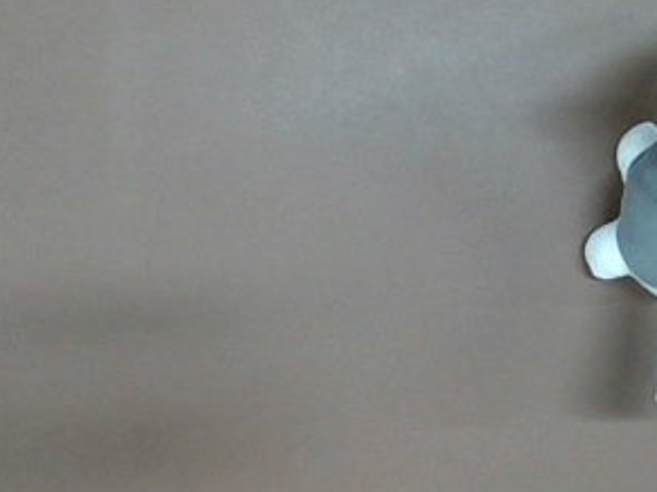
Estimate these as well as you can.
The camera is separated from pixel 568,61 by 24.5 in.
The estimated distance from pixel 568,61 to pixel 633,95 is 2.1 in.
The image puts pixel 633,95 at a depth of 24.7 in.
